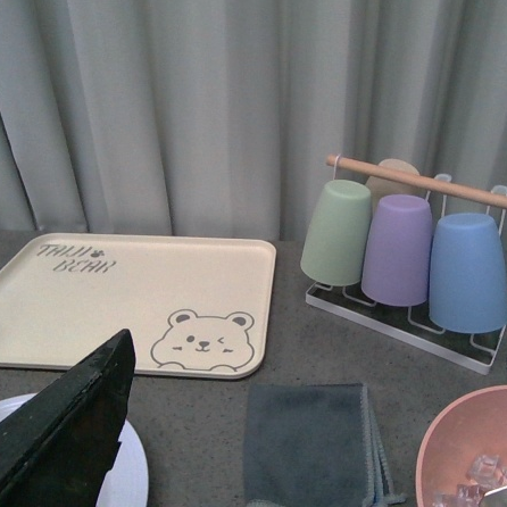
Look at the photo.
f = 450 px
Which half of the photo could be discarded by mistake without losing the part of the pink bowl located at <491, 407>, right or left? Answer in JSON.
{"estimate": "left"}
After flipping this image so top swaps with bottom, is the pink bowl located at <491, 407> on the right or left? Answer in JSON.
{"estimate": "right"}
